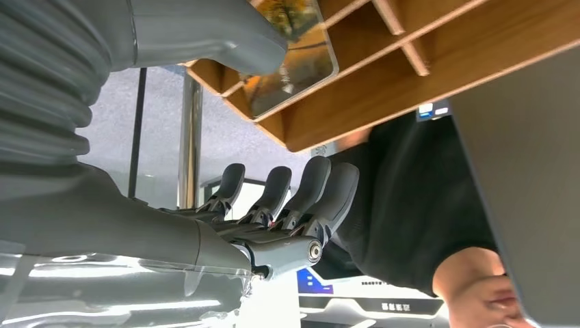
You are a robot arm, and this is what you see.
Need depth of the spot at [294, 61] from the camera. No need to be exact. Use a full sentence.
Answer: As far as I can tell, the spot at [294, 61] is 0.14 meters from the camera.
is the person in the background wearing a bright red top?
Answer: No, the person's clothing is black.
the surface at [427, 18] or the surface at [267, 104] nearer to camera
Use a full sentence.
Answer: In the comparison between the surface at [427, 18] and the surface at [267, 104], the closer to the camera is the surface at [427, 18].
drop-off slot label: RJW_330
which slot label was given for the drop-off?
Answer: RJW_330
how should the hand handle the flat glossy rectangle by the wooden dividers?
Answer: Grip it lightly by its edges and keep it clear of the wood so the shiny face doesn't get scratched.
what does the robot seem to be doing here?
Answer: Apparently handling a flat glossy item at a wooden rack
From where this photo was taken, how far away is the surface at [417, 164]? No need to be exact. Use a full sentence.
Answer: The surface at [417, 164] has a depth from the camera of 0.65 meters.
